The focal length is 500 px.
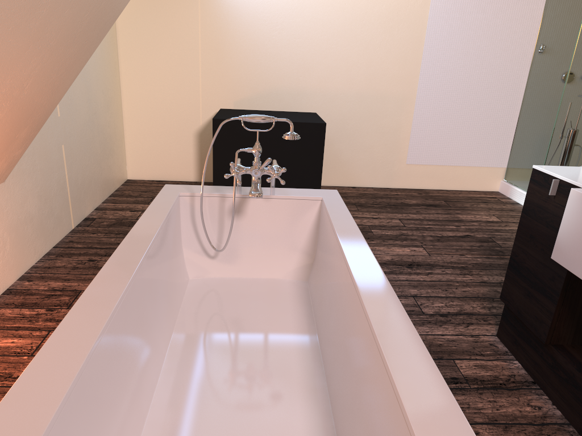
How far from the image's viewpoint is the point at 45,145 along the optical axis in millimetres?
3114

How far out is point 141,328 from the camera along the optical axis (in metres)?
1.46

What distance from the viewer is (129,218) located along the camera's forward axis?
3903mm

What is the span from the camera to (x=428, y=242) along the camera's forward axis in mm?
3718

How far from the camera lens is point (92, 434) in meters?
1.04

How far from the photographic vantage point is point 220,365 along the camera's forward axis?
5.33 feet

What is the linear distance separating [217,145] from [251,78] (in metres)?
1.22

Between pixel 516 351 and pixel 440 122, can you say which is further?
pixel 440 122

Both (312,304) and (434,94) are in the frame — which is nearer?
(312,304)

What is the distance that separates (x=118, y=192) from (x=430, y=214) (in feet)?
9.25

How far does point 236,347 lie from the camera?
5.68ft

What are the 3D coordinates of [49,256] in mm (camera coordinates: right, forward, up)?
(-1501, 3132, -113)

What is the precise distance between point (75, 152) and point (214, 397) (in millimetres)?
2748

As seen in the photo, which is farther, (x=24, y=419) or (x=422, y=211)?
(x=422, y=211)

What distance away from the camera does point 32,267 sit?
2.97 meters

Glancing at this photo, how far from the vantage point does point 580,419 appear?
1832 mm

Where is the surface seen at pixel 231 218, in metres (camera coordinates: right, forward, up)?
(-0.26, 2.23, 0.09)

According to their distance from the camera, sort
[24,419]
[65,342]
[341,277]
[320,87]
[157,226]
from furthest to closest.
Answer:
1. [320,87]
2. [157,226]
3. [341,277]
4. [65,342]
5. [24,419]

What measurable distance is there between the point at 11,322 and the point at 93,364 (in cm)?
162

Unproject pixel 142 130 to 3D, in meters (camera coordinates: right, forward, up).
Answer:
(-1.45, 4.92, 1.05)

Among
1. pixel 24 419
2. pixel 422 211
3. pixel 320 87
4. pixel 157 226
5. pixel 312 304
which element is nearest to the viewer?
pixel 24 419

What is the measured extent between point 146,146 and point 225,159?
1404 millimetres

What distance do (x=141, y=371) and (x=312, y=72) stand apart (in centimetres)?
396
